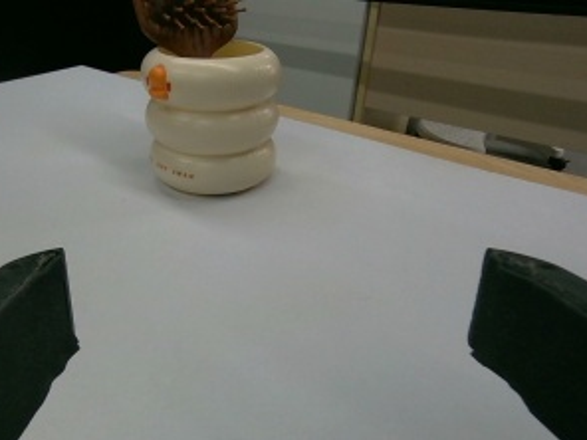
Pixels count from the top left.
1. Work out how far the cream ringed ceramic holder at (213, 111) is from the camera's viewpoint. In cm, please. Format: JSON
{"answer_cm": 29.4}
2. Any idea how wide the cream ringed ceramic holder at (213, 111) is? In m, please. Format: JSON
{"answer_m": 0.094}
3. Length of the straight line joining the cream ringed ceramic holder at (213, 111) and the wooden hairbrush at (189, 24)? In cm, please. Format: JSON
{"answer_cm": 6.8}
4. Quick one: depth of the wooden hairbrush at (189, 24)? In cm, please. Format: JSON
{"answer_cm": 30.4}
